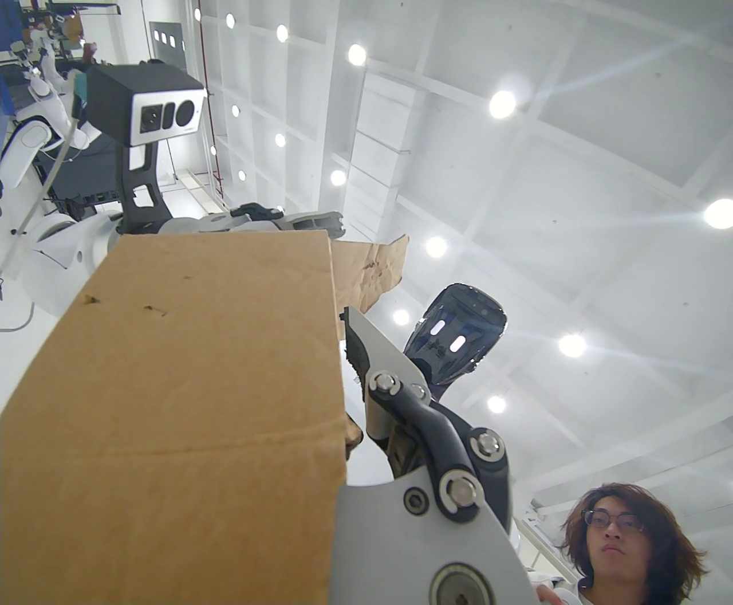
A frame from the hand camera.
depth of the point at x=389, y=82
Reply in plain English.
Estimated at 4.6 m.

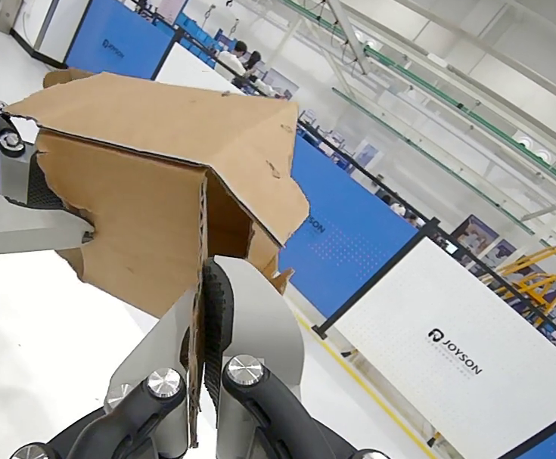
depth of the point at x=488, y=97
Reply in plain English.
Estimated at 4.4 m.

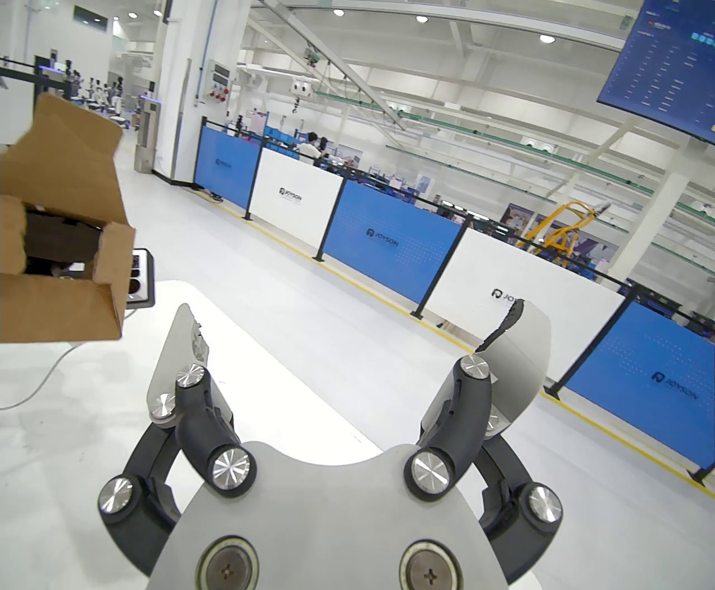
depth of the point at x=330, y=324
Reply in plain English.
Estimated at 2.1 m.

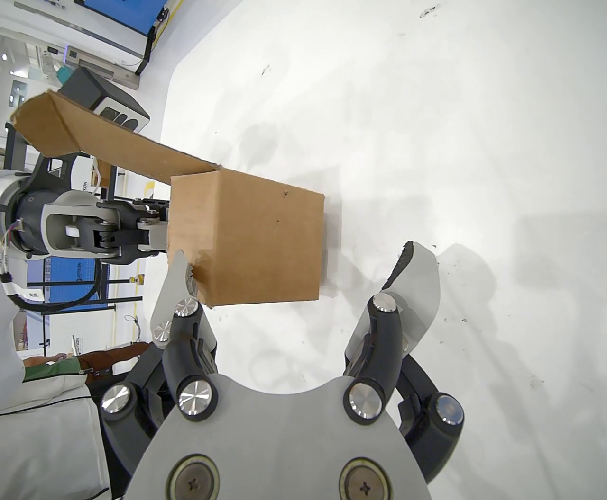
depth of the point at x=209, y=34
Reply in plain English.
Estimated at 0.4 m.

